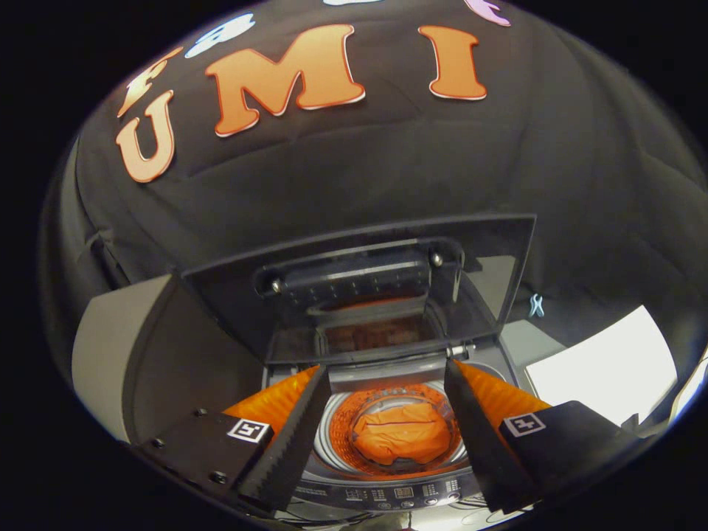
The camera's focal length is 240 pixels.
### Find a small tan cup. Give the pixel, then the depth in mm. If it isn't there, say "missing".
missing

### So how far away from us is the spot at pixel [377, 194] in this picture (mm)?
590 mm.

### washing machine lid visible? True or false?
True.

